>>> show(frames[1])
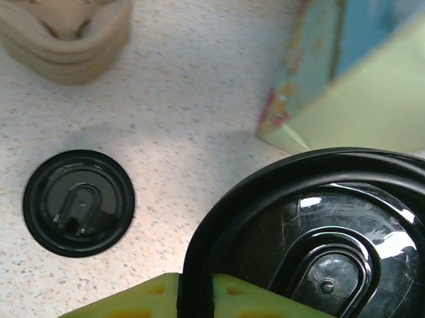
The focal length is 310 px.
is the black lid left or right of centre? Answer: Left
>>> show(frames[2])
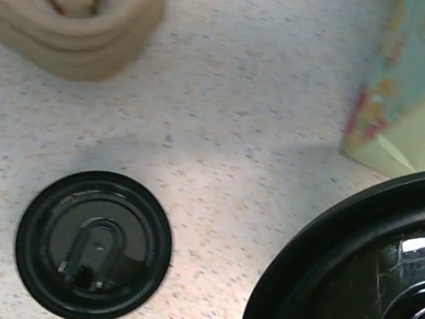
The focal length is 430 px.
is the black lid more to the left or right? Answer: Left
